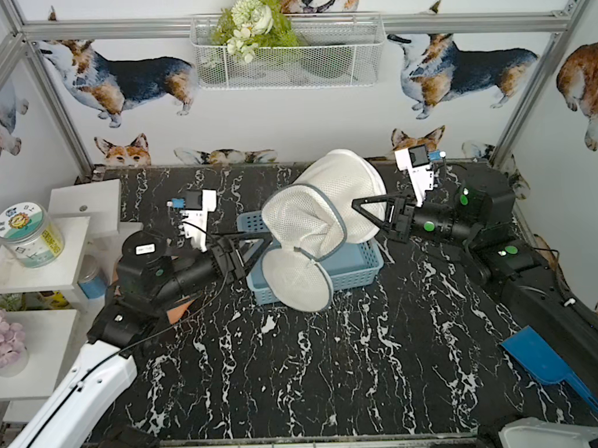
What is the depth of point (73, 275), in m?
0.750
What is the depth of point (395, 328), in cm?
92.7
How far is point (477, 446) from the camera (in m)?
0.690
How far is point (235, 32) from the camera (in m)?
0.818
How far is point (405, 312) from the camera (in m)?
0.950
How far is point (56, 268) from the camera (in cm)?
76.9
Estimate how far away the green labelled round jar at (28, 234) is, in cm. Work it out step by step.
Real size ≈ 9.9 cm
Edges: (7, 256), (50, 213)
Apparent size = √((50 − 7)² + (256 − 213)²) = 61 px
Focal length ≈ 430 px
Depth = focal length × real size / apparent size = 430 × 9.9 / 61 = 69.8 cm
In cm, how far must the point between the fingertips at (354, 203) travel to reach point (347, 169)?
5.9
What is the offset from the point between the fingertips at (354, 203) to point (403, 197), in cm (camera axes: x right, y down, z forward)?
6.5, -0.8, -5.5
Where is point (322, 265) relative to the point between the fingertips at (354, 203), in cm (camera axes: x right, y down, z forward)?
-4.5, 11.1, 6.1
